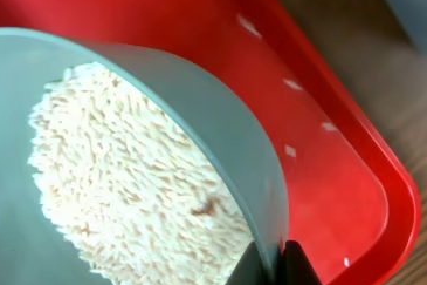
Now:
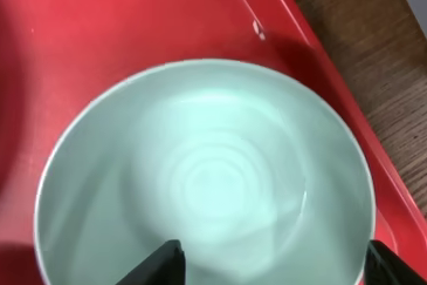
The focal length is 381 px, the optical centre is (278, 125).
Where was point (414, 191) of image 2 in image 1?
[400, 147]
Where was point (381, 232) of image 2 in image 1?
[371, 186]
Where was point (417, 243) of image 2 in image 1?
[402, 192]
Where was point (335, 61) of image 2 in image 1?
[317, 43]
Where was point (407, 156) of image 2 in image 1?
[388, 118]
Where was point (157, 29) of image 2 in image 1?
[158, 33]
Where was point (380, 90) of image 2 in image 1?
[360, 64]
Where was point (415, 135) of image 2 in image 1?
[394, 99]
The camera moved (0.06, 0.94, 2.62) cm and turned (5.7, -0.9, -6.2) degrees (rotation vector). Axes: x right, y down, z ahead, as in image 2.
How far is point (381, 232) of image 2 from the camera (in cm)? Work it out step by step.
Match in image 1: (371, 186)
Lens distortion: small
Without the rotation = (371, 186) rotated by (-5.7, 0.9, 6.2) degrees = (370, 236)
Shift in x = 370 − 381 = -11 px
Pixels from centre = 370 − 278 = 92 px
Depth = (focal length × move right − pixels from centre × move ahead) / shift = (381 × 0.06 − 92 × 2.62) / (-11) = (22.86 − 241.04) / (-11) = -218.18 / (-11) = 19.8 cm
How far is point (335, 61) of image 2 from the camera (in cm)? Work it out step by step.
Match in image 1: (317, 43)
Lens distortion: small
Without the rotation = (317, 43) rotated by (-5.7, 0.9, 6.2) degrees = (329, 87)
Shift in y = 87 − 61 = 26 px
Pixels from centre = 87 − 125 = -38 px
Depth = (focal length × move down − pixels from centre × move ahead) / shift = (381 × 0.94 − (-38) × 2.62) / 26 = (358.14 − (-99.56)) / 26 = 457.7 / 26 = 17.6 cm
